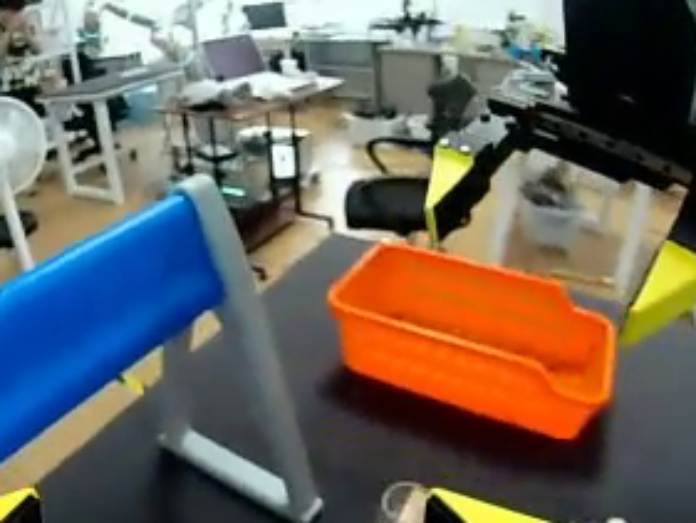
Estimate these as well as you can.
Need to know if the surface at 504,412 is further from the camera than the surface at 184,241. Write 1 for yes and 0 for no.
1

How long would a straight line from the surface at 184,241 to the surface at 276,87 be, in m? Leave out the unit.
1.98

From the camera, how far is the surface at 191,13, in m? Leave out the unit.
2.80

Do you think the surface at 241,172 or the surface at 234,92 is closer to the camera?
surface at 234,92

